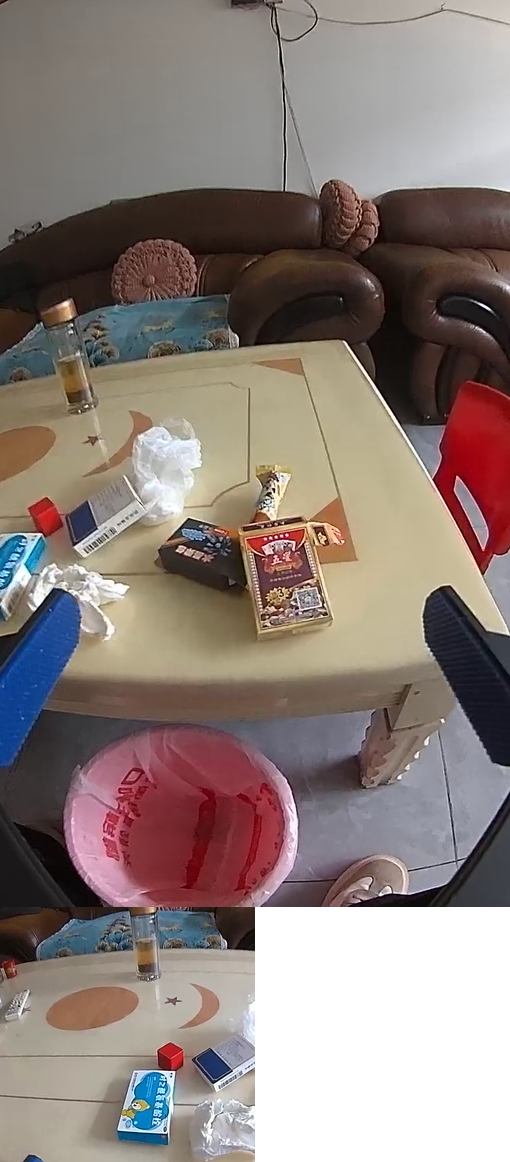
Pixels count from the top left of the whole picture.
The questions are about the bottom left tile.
The crumpled white tissue at (227, 1128) appears at a camera distance of 28.3 centimetres.
The distance between the lens and the small red cube at (170, 1055) is 39.8 centimetres.
Ranking the light blue box at (148, 1106) and the remote at (18, 1005) by depth, the farther comes out as the remote.
The Euclidean distance from the light blue box at (148, 1106) to the remote at (18, 1005) measures 47.0 centimetres.
